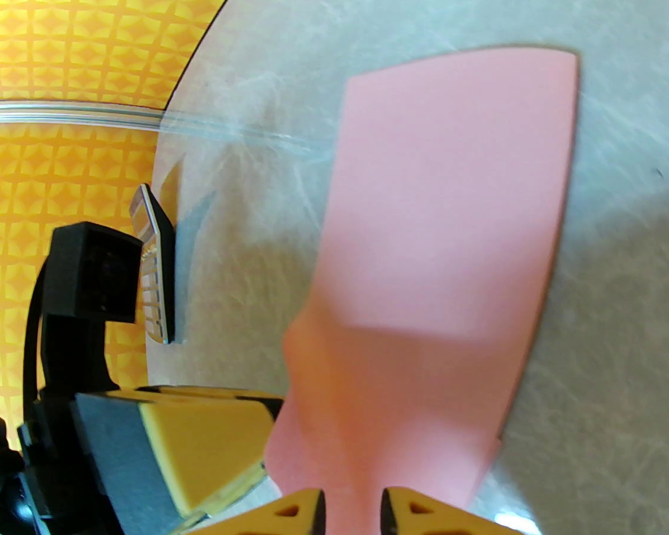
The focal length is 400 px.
| viewer distance to point 371,193 | 142 millimeters. |
| viewer distance to the paper at 446,233 | 112 millimeters. |
| viewer distance to point 365,184 | 145 millimeters. |
| viewer distance to point 486,502 | 91 millimeters. |
| viewer distance to point 436,522 | 67 millimeters. |
| viewer distance to point 376,345 | 134 millimeters. |
| measured depth of point 640,436 | 60 millimeters. |
